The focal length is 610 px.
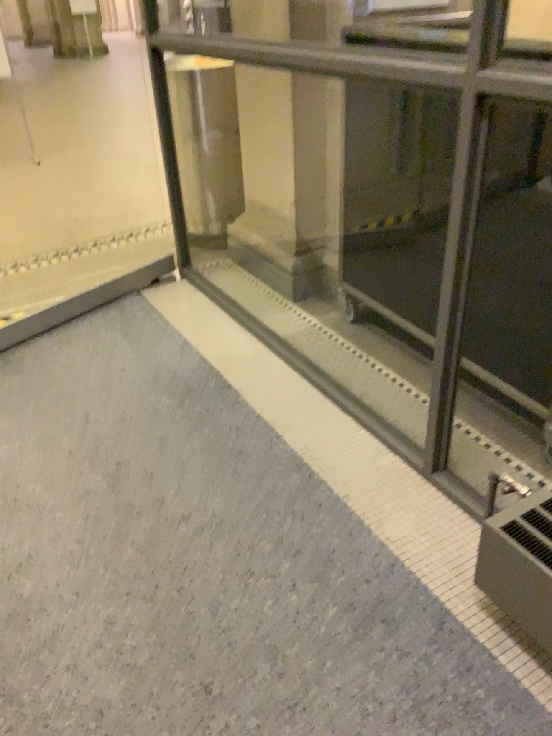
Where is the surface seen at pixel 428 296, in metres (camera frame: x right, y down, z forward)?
(0.46, -0.19, 1.84)

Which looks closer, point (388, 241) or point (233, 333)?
point (388, 241)

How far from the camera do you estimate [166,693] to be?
1.33 metres

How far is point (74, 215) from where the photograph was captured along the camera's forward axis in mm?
4141

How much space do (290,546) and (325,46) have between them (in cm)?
179

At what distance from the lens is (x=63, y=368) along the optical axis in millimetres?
2498

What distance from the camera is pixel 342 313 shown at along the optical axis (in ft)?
9.22

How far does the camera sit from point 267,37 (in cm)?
273

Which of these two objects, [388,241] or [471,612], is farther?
[388,241]

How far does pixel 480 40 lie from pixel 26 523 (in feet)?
5.58

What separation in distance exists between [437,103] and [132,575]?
66.0 inches

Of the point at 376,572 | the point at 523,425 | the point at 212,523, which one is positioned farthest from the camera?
the point at 523,425

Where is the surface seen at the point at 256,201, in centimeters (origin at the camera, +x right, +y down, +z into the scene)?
(-10, -85, 326)

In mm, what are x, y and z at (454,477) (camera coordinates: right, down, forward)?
(542, 354, 1839)

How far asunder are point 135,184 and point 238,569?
380 centimetres

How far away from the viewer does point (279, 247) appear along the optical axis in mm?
3080

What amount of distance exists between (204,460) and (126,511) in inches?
11.8

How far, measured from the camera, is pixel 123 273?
3.16m

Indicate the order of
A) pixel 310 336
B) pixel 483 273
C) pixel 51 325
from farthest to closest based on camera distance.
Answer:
pixel 51 325 > pixel 310 336 > pixel 483 273

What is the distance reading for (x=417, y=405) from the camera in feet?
7.05

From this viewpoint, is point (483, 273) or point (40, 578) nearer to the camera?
point (40, 578)

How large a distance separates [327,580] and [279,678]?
0.28 meters

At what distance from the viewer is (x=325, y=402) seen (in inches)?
86.5
